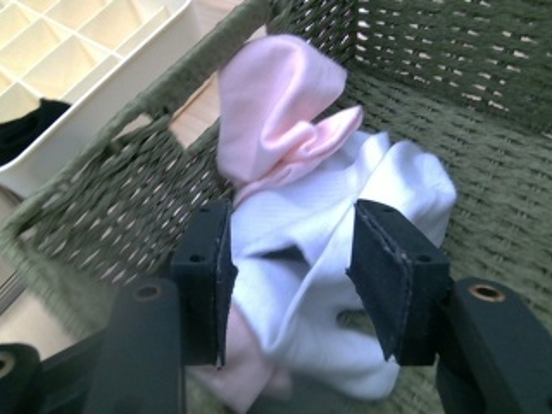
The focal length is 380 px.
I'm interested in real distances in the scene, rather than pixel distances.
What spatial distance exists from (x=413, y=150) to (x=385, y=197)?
0.039 meters

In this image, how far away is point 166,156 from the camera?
192 millimetres

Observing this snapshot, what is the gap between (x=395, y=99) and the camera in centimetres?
28.1

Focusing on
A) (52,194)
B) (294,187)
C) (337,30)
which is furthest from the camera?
(337,30)

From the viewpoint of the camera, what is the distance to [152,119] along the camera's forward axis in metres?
0.174

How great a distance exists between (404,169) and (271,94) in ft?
0.267

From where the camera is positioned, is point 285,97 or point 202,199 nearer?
point 285,97

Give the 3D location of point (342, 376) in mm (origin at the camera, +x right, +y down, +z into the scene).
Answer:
(31, 80, 178)

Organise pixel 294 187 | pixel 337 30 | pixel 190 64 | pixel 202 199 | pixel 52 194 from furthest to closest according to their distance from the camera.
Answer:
1. pixel 337 30
2. pixel 202 199
3. pixel 294 187
4. pixel 190 64
5. pixel 52 194

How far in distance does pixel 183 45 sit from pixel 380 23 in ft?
0.471

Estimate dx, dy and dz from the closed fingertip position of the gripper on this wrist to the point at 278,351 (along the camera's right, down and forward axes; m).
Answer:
(-0.003, 0.055, 0.046)

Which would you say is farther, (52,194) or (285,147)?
(285,147)

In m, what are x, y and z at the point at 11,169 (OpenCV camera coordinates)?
(-0.161, -0.023, 0.219)

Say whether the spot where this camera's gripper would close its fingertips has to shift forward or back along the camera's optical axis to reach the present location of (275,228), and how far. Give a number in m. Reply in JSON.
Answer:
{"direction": "forward", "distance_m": 0.096}

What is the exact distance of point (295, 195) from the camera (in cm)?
21.8

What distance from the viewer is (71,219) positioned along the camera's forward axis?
0.540 feet

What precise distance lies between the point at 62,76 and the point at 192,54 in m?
0.220

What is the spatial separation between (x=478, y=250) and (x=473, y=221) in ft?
0.061

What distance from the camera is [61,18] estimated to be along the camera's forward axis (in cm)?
35.3

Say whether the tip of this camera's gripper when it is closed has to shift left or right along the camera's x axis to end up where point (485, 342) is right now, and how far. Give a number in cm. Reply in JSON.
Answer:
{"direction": "right", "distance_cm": 2.7}

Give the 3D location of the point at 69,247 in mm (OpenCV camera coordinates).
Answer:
(-97, 19, 171)

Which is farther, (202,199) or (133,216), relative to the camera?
(202,199)

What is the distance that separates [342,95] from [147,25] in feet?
0.570

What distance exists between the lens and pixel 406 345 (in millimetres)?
74

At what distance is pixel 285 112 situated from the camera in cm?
19.9

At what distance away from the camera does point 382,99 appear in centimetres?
28.3

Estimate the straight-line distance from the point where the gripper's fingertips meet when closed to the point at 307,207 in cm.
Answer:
10.3
